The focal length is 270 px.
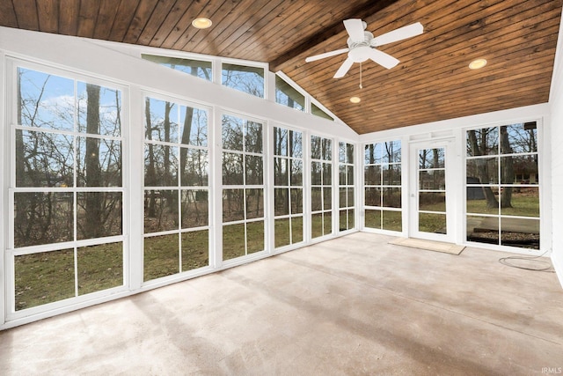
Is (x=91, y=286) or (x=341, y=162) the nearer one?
(x=91, y=286)

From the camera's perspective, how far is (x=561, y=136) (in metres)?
3.22

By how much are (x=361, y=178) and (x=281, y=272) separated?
12.9 ft

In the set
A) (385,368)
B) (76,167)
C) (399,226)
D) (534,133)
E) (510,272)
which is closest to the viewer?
(385,368)

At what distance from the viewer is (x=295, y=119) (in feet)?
16.3

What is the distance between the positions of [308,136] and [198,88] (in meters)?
2.39

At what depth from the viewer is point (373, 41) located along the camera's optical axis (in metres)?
2.59

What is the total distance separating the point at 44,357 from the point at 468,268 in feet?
15.8

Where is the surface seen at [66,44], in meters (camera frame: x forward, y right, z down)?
(2.60, -2.10, -1.40)

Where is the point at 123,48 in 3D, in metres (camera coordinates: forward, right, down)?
(2.97, -1.77, -1.56)

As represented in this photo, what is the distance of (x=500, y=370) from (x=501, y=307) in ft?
3.67

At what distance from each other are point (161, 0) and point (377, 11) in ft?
7.18

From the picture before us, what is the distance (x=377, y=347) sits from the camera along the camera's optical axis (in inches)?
79.8

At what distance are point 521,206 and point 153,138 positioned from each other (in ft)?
19.4

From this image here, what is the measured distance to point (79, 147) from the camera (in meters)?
2.74

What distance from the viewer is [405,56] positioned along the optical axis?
372cm

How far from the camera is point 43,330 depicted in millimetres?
2301

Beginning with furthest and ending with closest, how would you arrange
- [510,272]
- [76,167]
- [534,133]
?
[534,133]
[510,272]
[76,167]

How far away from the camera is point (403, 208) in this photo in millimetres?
6008

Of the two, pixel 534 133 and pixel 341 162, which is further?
pixel 341 162

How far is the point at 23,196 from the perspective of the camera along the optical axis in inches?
96.2

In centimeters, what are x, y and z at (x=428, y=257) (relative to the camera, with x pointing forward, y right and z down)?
(439, 244, 115)

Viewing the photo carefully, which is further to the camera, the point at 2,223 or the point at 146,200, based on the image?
the point at 146,200
